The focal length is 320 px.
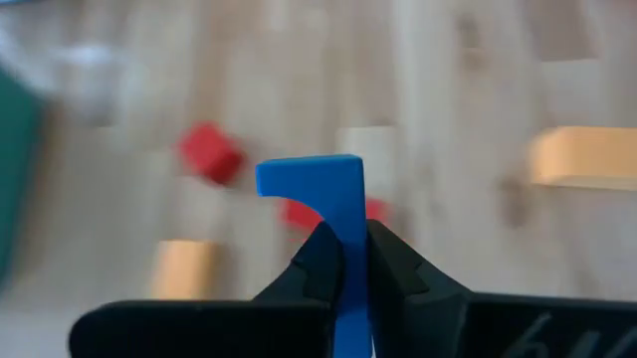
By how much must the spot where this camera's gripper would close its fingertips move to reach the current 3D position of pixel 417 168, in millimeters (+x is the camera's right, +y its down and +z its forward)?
(55, -28, 105)

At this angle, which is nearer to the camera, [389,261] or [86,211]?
[389,261]

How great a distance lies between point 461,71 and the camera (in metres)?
0.229

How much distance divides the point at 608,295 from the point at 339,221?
194mm

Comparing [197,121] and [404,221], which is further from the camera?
[197,121]

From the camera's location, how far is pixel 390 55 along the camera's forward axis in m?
0.240

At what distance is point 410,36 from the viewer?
0.241m

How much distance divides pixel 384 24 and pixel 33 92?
0.935 feet

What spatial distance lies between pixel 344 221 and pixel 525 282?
162 millimetres

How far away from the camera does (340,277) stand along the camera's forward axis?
0.077m

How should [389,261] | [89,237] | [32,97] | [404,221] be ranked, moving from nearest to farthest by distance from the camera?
[389,261]
[404,221]
[89,237]
[32,97]

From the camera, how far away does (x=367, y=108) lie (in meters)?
0.231

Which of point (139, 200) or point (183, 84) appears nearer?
point (139, 200)

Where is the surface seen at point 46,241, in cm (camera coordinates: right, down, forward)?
(-20.3, 4.4, 23.6)

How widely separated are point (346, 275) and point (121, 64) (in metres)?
0.282

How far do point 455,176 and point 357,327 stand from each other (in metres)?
0.150

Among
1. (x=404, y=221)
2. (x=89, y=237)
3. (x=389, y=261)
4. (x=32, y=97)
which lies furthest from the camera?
(x=32, y=97)

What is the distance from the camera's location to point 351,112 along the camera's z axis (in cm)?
23.1

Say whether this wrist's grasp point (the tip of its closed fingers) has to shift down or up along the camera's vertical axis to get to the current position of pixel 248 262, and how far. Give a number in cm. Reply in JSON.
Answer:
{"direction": "down", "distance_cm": 3.4}

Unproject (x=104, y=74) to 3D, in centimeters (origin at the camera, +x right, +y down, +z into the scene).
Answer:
(-18.3, -9.1, 27.0)

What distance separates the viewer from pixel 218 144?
20.6cm

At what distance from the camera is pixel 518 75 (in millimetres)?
223

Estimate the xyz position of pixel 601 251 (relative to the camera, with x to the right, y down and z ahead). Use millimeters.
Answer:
(166, 41, 189)

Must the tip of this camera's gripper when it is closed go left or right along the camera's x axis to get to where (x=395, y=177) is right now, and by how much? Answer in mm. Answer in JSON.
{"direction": "right", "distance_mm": 40}

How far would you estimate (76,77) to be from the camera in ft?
0.893

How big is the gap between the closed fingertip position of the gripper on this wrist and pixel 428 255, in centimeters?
11.0

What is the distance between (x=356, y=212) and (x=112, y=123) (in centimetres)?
25.0
